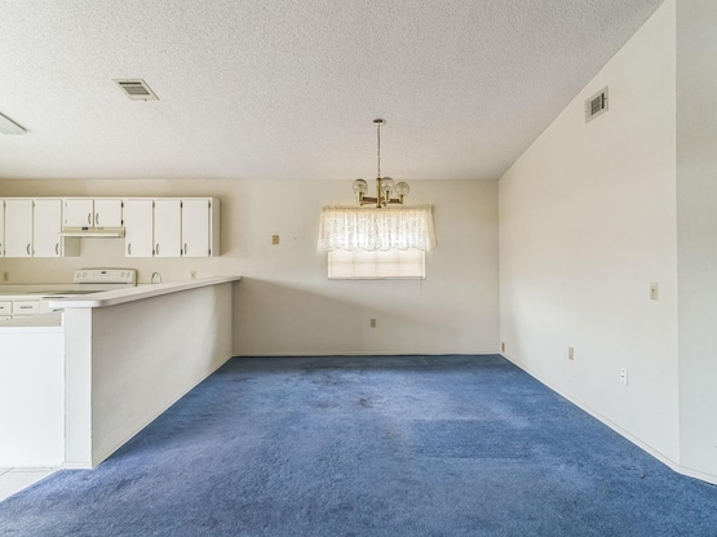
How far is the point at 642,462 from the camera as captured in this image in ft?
6.93

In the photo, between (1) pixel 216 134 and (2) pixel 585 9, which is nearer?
(2) pixel 585 9

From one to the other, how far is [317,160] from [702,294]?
3692mm

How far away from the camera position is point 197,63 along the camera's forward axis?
262 centimetres

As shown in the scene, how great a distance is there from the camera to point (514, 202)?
434cm

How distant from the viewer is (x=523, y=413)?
9.40 ft

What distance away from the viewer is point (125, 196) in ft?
15.4

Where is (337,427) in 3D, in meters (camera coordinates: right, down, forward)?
(-0.15, 1.21, 2.64)

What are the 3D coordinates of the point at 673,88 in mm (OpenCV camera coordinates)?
(1879, -1071, 2028)

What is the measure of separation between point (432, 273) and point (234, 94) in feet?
10.5

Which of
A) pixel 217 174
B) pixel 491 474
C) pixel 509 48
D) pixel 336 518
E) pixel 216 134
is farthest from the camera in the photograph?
pixel 217 174

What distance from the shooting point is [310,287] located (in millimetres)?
4877

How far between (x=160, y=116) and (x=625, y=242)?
408 centimetres

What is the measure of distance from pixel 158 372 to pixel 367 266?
9.26 feet

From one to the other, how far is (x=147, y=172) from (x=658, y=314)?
5459mm

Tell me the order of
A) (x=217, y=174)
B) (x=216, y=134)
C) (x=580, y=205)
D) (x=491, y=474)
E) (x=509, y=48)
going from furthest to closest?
(x=217, y=174), (x=216, y=134), (x=580, y=205), (x=509, y=48), (x=491, y=474)

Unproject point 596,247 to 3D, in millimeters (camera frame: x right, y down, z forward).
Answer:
(1928, -171, 2770)

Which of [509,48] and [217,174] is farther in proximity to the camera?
[217,174]

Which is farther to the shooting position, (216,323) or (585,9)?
(216,323)

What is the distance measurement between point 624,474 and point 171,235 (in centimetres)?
499

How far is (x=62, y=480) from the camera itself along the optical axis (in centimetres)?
205

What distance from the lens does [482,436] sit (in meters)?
2.47

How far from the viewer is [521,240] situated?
13.6ft
